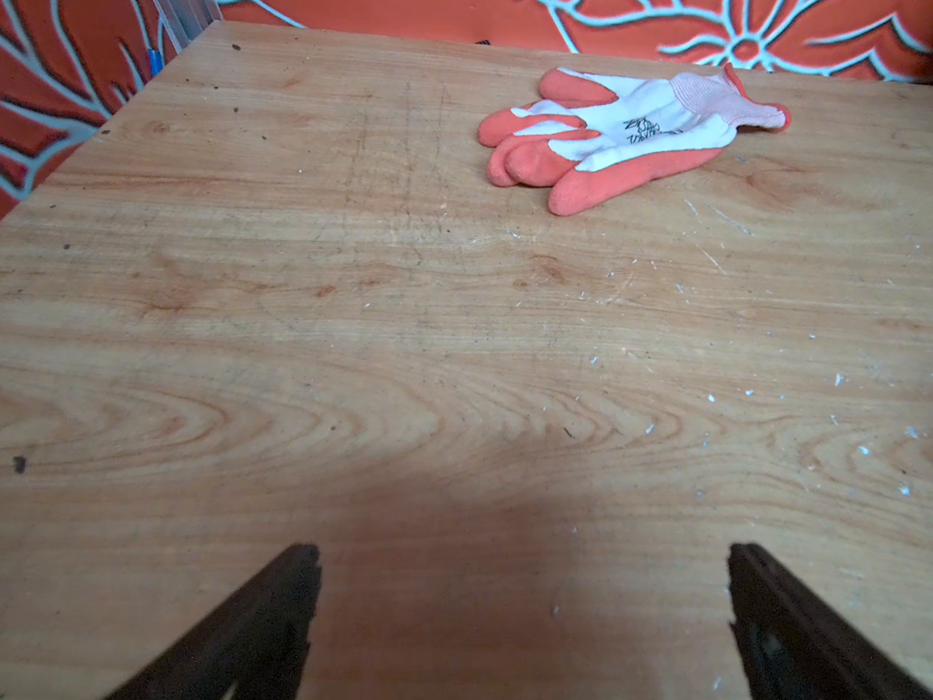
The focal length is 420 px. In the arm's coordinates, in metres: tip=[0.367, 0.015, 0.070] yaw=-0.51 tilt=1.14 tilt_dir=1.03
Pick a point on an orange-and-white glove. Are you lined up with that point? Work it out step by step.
Orange-and-white glove: pixel (614, 133)
Going straight down, the gripper lands at: (508, 600)
Gap right in the picture ≈ 0.067 m
Gap up in the picture ≈ 0.244 m
Picture right, in the arm's axes = (cos(yaw), sin(yaw)) = (cos(-0.51), sin(-0.51)) = (0.873, -0.488)
Picture up, in the arm's axes = (-sin(yaw), cos(yaw)) = (0.488, 0.873)
Move = gap right × picture right + gap up × picture up = 0.067 × (0.873, -0.488) + 0.244 × (0.488, 0.873) = (0.178, 0.180) m
Target = tip + move = (0.367, 0.015) + (0.178, 0.180) = (0.545, 0.195) m
Distance to move = √(0.178² + 0.180²) = 0.253 m
Lined up (within 0.02 m)? 0.253 ≥ 0.02, so no
